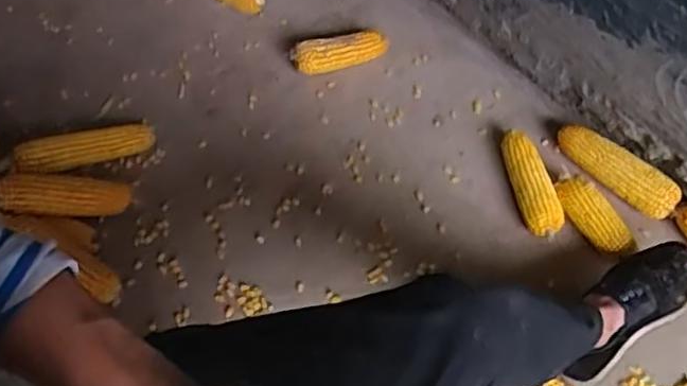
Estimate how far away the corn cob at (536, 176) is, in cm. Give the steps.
Endpoints: (510, 129), (550, 236)
Real size ≈ 17.0 cm
Apparent size = √((550 - 510)² + (236 - 129)²) = 114 px
Focal length ≈ 660 px
Distance from the camera = focal length · real size / apparent size = 660 · 17.0 / 114 = 98.4 cm
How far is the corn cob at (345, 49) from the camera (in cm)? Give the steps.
Endpoints: (290, 60), (388, 44)
Real size ≈ 17.1 cm
Apparent size = √((388 - 290)² + (60 - 44)²) = 99 px
Distance from the camera = focal length · real size / apparent size = 660 · 17.1 / 99 = 114.0 cm
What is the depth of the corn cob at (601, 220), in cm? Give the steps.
Endpoints: (559, 180), (627, 254)
Real size ≈ 14.2 cm
Apparent size = √((627 - 559)² + (254 - 180)²) = 100 px
Distance from the camera = focal length · real size / apparent size = 660 · 14.2 / 100 = 93.7 cm
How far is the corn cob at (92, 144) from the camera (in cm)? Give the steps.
Endpoints: (13, 162), (155, 135)
Real size ≈ 21.4 cm
Apparent size = √((155 - 13)² + (162 - 135)²) = 145 px
Distance from the camera = focal length · real size / apparent size = 660 · 21.4 / 145 = 97.4 cm
